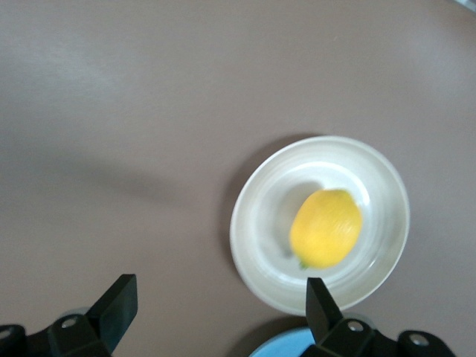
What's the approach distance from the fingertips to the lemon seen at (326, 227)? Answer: 4.1 inches
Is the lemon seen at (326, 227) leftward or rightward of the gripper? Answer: Right
